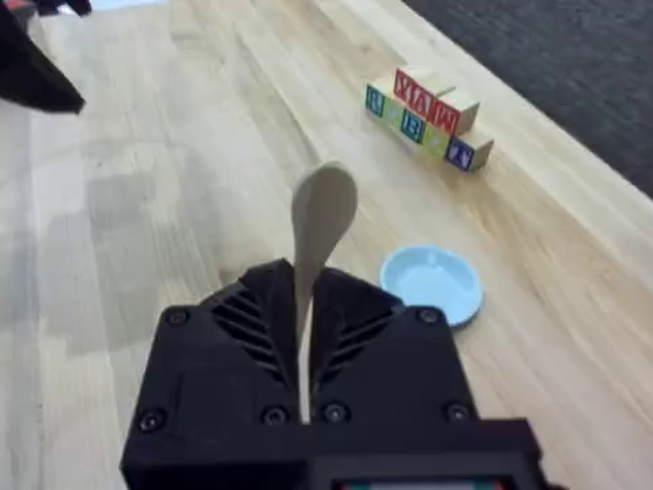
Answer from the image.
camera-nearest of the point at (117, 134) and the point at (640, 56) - the point at (117, 134)
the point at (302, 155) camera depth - 509 millimetres
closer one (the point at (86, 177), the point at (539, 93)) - the point at (86, 177)
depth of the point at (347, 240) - 435 millimetres
